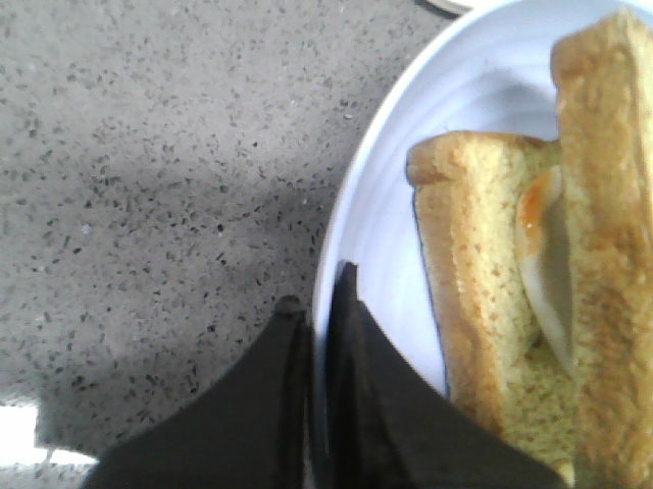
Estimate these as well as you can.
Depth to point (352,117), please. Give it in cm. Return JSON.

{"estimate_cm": 18.8}

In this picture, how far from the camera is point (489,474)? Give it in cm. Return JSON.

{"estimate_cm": 5.6}

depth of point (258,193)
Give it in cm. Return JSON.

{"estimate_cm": 17.3}

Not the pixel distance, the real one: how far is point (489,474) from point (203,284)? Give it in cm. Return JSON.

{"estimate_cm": 12.2}

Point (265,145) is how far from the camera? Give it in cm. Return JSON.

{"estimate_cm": 17.8}

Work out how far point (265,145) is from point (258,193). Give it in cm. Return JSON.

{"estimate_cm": 1.8}

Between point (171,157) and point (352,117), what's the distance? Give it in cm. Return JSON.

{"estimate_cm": 6.7}

